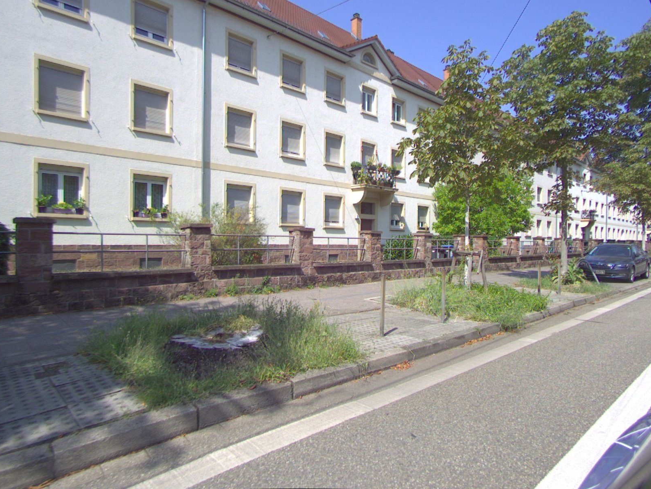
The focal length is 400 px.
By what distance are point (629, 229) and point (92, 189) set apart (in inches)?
2948

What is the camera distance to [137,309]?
276 inches

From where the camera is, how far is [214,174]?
15.5 m

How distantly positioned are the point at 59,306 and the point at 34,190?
654 cm

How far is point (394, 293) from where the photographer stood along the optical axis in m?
8.89

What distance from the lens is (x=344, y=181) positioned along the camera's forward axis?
20.6 metres

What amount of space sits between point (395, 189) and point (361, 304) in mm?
14645

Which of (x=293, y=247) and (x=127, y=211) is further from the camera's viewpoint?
(x=127, y=211)

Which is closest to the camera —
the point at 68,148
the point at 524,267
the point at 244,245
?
the point at 244,245

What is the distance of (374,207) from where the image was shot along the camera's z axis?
883 inches

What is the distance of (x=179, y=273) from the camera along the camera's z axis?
846 cm

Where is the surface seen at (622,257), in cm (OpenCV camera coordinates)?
(1160, 47, 1653)

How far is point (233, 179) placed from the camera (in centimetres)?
1606

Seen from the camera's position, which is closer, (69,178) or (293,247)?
(293,247)

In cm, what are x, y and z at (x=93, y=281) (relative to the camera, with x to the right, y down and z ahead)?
(-430, 65, 725)

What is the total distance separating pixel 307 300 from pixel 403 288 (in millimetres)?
2123

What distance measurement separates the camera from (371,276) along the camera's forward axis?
12.7 meters

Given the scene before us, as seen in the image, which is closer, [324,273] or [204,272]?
[204,272]

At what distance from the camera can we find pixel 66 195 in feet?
40.8

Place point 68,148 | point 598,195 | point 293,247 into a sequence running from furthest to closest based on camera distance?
point 598,195 > point 68,148 > point 293,247

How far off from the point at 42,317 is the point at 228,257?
4.61 m

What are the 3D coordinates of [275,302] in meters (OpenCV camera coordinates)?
(-1.01, 1.11, 8.09)

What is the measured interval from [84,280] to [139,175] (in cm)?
744
